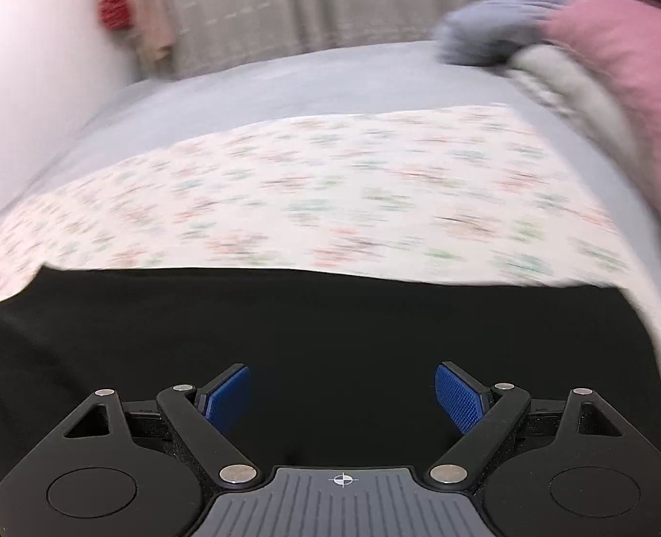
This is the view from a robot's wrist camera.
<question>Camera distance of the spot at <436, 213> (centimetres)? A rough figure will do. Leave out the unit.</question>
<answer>32</answer>
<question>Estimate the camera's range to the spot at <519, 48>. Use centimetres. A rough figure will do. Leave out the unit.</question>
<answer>60</answer>
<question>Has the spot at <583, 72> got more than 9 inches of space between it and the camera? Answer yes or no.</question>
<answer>yes</answer>
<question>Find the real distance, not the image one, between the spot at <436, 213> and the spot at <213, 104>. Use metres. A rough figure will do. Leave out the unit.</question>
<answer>0.71</answer>
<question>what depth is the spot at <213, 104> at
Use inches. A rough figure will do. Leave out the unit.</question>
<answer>31</answer>
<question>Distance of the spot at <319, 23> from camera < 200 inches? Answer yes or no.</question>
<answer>yes</answer>
